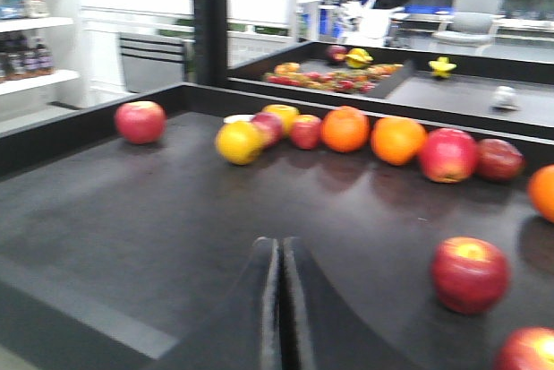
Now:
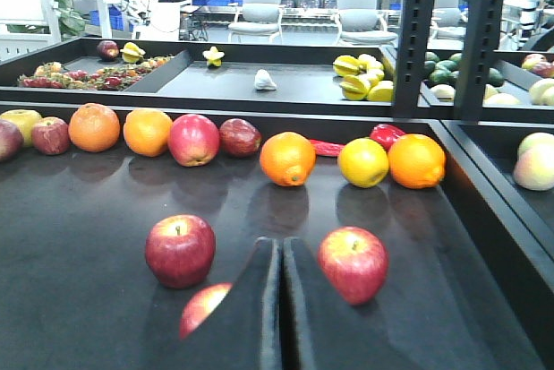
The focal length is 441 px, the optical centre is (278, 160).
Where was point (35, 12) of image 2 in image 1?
[279, 15]
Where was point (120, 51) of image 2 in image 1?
[346, 56]
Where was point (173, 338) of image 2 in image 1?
[467, 366]
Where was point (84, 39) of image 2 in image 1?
[316, 43]
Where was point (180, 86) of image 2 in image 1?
[410, 95]
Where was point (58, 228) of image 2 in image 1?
[326, 221]
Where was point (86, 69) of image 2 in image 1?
[317, 71]
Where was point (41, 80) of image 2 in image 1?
[283, 78]
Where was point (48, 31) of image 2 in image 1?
[287, 34]
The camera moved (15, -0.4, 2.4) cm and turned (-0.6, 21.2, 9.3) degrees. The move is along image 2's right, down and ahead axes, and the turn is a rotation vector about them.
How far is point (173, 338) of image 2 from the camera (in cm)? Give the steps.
Match in image 1: (467, 366)
Lens distortion: small
Without the rotation = (467, 366) rotated by (0.6, -21.2, -9.3) degrees = (320, 324)
Parallax in x = 320 - 173 = 147 px
Pixels from centre = 320 - 278 = 42 px
Depth = (focal length * move right - pixels from centre * move ahead) / parallax = (441 * 15 - 42 * 2.4) / 147 = (6615 - 100.8) / 147 = 6514.2 / 147 = 44.3 cm
